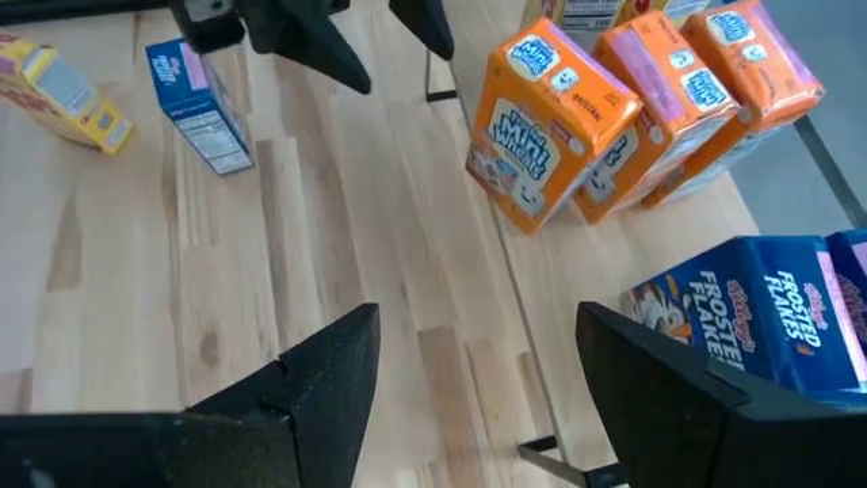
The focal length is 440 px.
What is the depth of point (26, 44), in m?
0.373
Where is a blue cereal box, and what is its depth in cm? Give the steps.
Location: (191, 92)
Edges: (166, 42), (228, 172)
Span in pixels = sqrt((228 - 166)^2 + (172 - 42)^2) = 144 px
Real span: about 13.3 cm
Depth = focal length * real span / span in pixels = 440 * 13.3 / 144 = 40.6 cm
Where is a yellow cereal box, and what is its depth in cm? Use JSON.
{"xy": [44, 86], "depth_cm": 38.4}
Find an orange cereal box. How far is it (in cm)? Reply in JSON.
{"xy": [738, 42], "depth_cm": 23.4}
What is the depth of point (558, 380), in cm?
29.0
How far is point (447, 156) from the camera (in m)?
0.510
